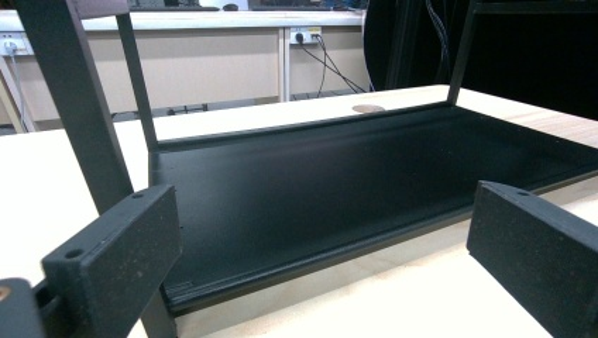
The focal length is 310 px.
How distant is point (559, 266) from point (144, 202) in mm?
101

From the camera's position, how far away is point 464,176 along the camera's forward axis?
0.33 metres

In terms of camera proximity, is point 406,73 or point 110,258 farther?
point 406,73

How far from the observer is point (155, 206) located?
0.268ft

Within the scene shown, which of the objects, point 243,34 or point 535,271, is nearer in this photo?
point 535,271

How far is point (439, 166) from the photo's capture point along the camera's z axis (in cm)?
35.3

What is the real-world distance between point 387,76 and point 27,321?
145.7 cm

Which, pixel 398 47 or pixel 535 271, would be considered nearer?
pixel 535 271

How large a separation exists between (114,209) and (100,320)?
0.088ft

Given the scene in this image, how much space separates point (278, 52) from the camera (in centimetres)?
137.1

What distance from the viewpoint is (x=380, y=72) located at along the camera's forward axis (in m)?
1.39

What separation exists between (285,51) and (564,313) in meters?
1.42

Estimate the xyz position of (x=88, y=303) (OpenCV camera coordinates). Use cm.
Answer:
(-4.0, 2.5, 5.7)

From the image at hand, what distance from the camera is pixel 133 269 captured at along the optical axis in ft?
0.23

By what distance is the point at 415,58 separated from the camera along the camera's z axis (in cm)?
130.4

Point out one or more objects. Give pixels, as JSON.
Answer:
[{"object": "black rack", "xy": [339, 183]}]

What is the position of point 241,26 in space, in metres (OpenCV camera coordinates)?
(-0.232, -0.586, 1.241)

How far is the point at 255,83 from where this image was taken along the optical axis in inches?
54.77
